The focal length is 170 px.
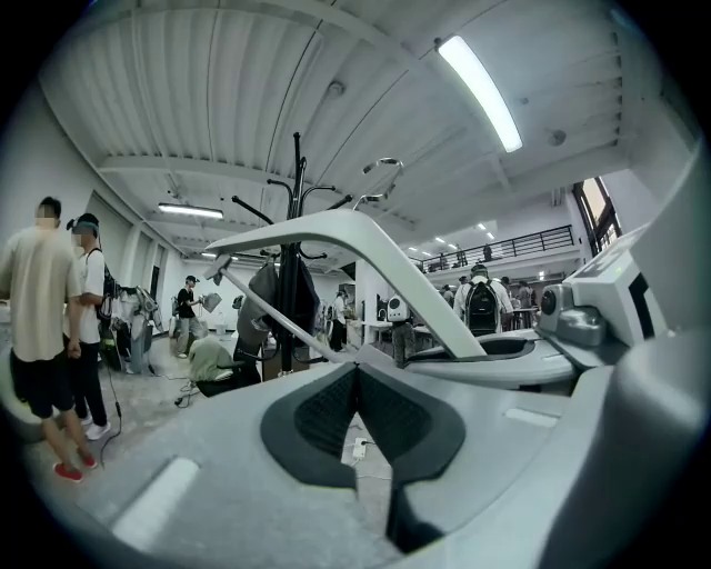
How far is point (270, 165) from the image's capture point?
1838 millimetres

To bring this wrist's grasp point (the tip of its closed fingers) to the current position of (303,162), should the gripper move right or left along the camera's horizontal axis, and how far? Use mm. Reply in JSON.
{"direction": "left", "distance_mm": 218}

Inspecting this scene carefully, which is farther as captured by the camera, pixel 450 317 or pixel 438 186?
pixel 438 186

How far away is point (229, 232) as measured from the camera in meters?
3.410

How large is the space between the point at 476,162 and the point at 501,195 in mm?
971

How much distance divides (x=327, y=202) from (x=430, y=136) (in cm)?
168.7

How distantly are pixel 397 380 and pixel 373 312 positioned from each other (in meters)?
4.386

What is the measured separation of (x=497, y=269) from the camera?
11.455ft

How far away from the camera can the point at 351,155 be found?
179.5 cm

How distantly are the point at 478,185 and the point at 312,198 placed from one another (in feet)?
8.456

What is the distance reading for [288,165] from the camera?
188.8 centimetres

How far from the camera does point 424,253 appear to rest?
4.537m

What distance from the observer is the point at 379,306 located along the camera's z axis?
4454 millimetres

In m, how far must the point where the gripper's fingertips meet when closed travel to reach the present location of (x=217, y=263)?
0.255

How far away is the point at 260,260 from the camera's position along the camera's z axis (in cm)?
444.8

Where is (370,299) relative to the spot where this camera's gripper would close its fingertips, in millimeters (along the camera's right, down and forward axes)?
(395, 402, 4291)

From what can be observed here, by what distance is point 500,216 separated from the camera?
260.9 cm

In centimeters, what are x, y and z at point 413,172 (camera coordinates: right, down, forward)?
(82.0, -153.7, 203.8)

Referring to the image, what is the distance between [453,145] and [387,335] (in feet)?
12.535

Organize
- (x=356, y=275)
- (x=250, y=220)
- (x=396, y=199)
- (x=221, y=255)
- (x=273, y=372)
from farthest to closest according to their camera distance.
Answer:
(x=356, y=275), (x=250, y=220), (x=396, y=199), (x=273, y=372), (x=221, y=255)

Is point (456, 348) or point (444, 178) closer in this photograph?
point (456, 348)

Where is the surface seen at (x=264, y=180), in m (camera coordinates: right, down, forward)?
(-1.223, -1.382, 1.911)

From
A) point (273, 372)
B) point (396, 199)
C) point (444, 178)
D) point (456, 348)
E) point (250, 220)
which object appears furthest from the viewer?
point (250, 220)

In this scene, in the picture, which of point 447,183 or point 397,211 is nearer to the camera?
point 447,183

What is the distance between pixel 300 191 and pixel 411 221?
330.6 centimetres

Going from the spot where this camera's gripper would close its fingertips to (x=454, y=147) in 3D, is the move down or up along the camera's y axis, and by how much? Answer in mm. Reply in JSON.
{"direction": "up", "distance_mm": 1657}

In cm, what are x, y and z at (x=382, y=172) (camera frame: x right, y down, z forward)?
(38.5, -153.9, 209.6)
